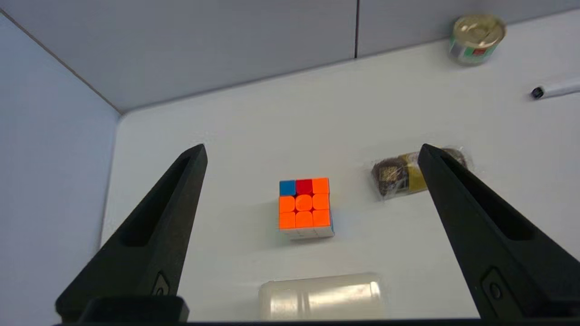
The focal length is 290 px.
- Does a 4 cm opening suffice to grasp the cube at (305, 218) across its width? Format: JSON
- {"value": false}
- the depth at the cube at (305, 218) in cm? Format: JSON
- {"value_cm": 31.2}
